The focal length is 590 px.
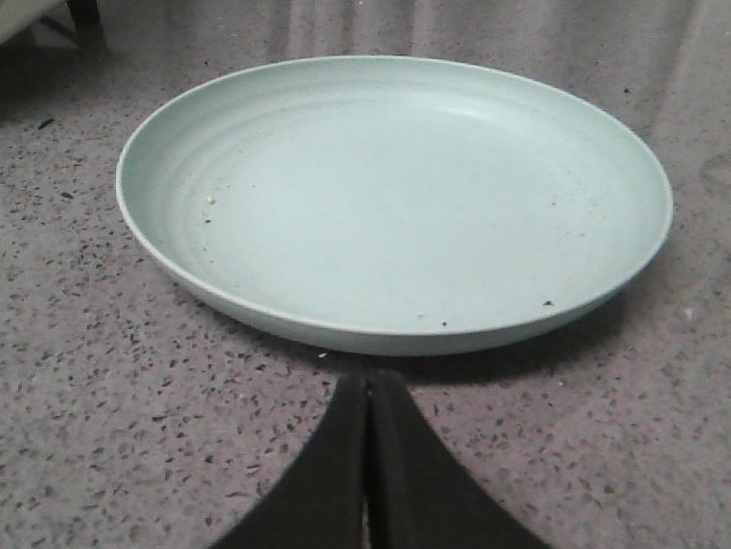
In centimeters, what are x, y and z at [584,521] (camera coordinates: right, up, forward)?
(5.2, -5.8, 14.1)

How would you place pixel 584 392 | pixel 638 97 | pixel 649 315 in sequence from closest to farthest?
pixel 584 392, pixel 649 315, pixel 638 97

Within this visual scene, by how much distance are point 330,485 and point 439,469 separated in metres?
0.015

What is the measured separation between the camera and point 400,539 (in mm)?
65

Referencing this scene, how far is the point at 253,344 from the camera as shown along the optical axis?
7.19 inches

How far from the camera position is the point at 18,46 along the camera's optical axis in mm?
374

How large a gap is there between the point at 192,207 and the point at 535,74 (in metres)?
0.238

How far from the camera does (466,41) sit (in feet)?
1.329

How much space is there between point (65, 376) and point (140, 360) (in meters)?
0.020

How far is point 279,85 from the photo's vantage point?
28.8cm

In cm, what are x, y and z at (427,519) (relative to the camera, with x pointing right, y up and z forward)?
(0.7, -2.8, 6.9)

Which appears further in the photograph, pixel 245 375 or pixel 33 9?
pixel 33 9

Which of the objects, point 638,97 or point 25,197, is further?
point 638,97

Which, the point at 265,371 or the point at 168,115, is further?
the point at 168,115

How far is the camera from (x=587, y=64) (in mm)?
375

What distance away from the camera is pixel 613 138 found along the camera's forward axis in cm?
24.5

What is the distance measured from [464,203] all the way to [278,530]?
0.189m

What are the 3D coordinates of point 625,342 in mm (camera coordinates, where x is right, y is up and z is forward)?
(82, -21, 186)

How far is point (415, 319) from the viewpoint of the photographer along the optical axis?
18.9 cm

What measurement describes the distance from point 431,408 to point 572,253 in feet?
0.287

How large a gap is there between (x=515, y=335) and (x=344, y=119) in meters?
0.170

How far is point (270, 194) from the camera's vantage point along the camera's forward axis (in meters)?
0.243

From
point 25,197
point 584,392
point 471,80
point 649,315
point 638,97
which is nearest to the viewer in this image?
point 584,392
